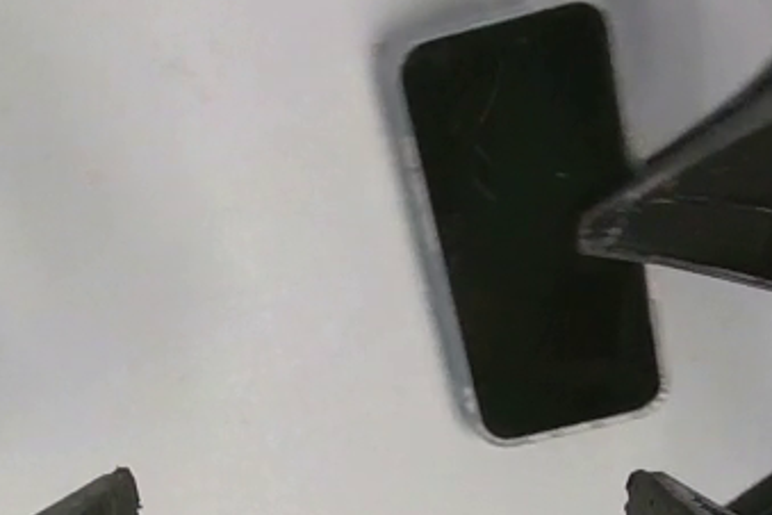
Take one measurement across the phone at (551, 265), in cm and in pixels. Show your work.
Physical size ≈ 15.2 cm
Edge pixels: (495, 24), (589, 423)
Size in the image = sqrt((589 - 495)^2 + (423 - 24)^2) = 410 px
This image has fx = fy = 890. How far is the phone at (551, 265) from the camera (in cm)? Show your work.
Distance from the camera = focal length * physical size / size in the image = 890 * 15.2 / 410 = 33.0 cm
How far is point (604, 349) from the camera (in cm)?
34.0
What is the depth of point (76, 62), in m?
0.240
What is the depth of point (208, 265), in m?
0.272
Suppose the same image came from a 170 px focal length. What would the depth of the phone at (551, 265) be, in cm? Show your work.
Distance from the camera = focal length * physical size / size in the image = 170 * 15.2 / 410 = 6.3 cm
